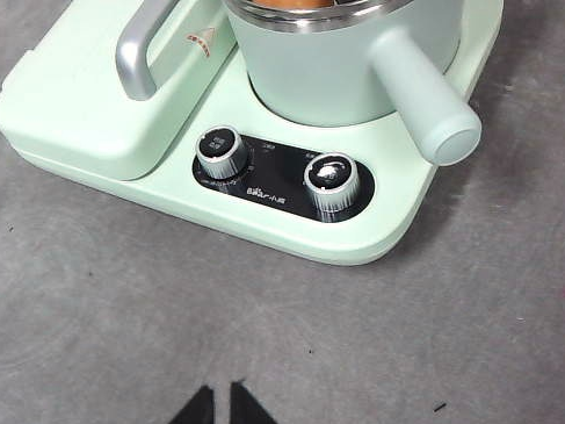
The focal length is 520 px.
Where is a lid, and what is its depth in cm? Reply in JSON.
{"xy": [338, 18], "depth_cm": 28.8}
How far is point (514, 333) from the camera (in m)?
0.321
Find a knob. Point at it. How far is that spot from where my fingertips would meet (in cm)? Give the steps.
Where the fingertips would meet: pixel (223, 402), depth ≈ 12.3 cm
Knob: pixel (222, 150), depth ≈ 35.8 cm
Forward = object depth − fingertip depth = 35.8 − 12.3 = 23.5 cm
Right of the fingertips ≈ 0.1 cm
Down from the fingertips ≈ -11.6 cm
Straight-line distance = √(forward² + right² + down²) = √(23.5² + 0.1² + (-11.6)²) = 26.2 cm
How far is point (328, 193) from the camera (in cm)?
32.2
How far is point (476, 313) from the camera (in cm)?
33.4
